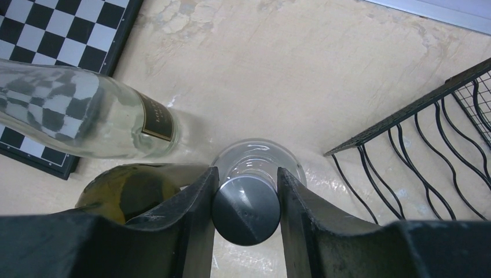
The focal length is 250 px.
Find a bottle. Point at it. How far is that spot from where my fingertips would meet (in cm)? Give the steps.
Where the fingertips would meet: at (246, 187), depth ≈ 14.8 cm
Bottle: at (74, 109), depth ≈ 18.4 cm
Ahead = object depth - fingertip depth = 18.4 - 14.8 = 3.6 cm
Right of the fingertips ≈ -12.8 cm
Down from the fingertips ≈ -5.0 cm
Straight-line distance = sqrt(ahead^2 + right^2 + down^2) = sqrt(3.6^2 + (-12.8)^2 + (-5.0)^2) = 14.2 cm
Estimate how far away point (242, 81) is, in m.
0.367
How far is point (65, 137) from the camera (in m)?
0.188
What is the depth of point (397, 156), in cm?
34.2
